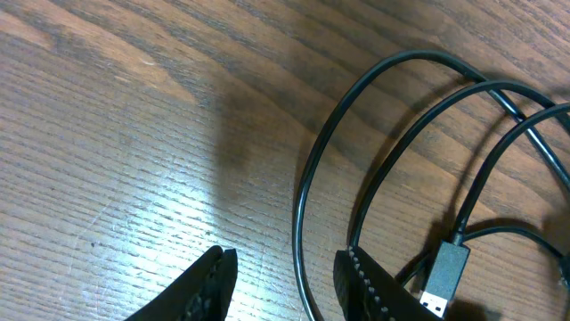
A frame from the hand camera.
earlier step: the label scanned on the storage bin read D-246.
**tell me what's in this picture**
a few black cables curve across the right side of a brown wood-grain surface, with a small dark block with a pale end among them and two dark gripper fingertips at the bottom edge.

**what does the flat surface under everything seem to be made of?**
brown wood

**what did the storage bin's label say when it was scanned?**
D-246

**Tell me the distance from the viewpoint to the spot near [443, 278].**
141 millimeters

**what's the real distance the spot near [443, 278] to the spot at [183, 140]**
139 millimeters

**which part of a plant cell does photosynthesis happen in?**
the chloroplasts

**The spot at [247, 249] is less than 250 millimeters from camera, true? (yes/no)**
Yes

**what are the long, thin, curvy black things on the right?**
they look like black cables.

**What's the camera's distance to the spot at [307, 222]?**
138 millimeters

